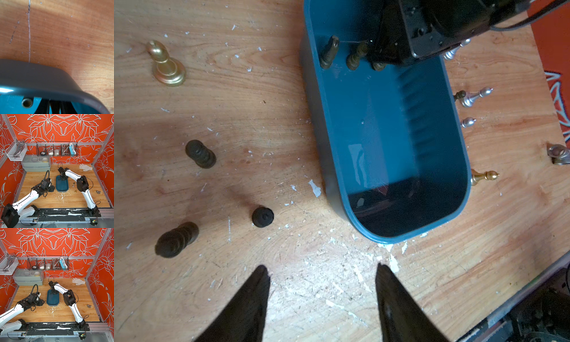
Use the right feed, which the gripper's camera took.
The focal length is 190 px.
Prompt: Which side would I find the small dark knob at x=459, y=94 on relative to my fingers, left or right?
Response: Right.

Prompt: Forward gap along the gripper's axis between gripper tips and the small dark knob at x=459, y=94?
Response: 24.6 centimeters.

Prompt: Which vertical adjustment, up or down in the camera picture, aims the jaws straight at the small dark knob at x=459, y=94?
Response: Up.

